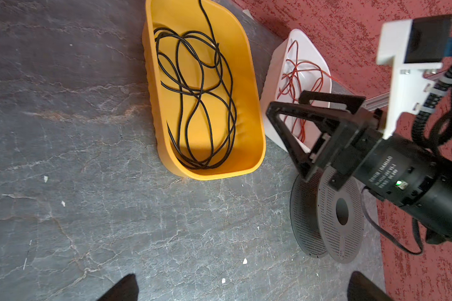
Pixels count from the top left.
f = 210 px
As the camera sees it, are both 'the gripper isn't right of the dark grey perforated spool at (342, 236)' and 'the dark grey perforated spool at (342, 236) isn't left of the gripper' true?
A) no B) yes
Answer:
B
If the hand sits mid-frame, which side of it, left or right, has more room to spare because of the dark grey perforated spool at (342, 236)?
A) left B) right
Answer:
A
